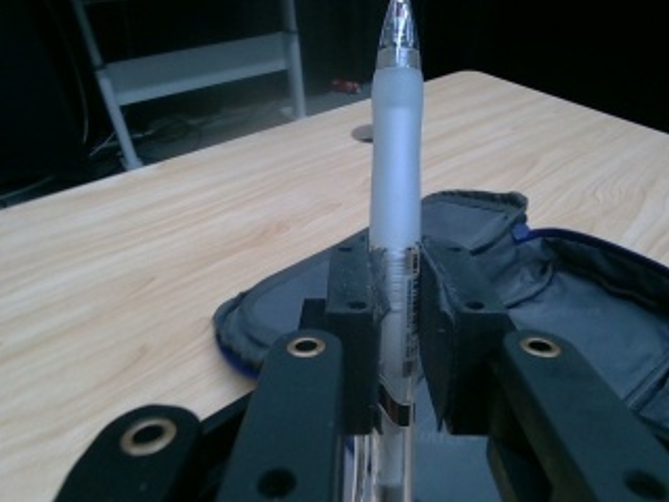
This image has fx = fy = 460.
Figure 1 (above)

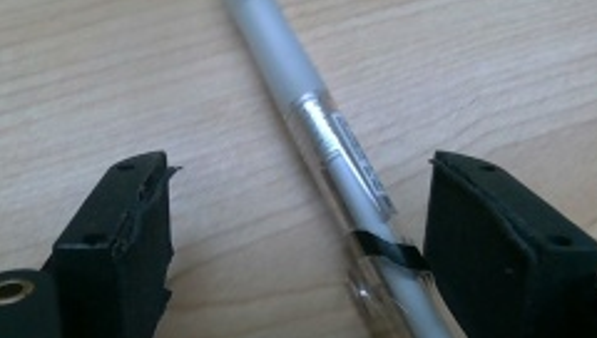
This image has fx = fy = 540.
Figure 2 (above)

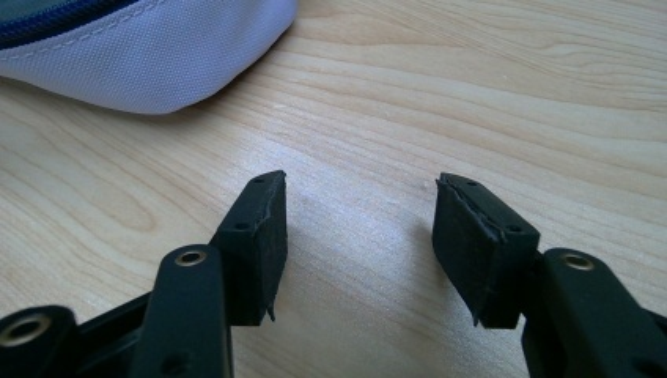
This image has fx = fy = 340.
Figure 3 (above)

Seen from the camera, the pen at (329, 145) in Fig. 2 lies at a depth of 11.8 centimeters.
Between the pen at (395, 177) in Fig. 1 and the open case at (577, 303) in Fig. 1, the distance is 23.5 centimeters.
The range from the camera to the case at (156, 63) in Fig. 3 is 10.3 centimeters.
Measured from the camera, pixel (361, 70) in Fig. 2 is 13.4 centimeters away.
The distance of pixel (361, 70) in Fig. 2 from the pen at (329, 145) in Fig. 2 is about 2.7 centimeters.
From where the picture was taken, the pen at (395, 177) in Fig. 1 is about 10.8 centimeters away.
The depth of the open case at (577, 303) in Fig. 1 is 28.8 centimeters.
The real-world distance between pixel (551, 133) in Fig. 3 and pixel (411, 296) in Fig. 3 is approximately 8.6 centimeters.
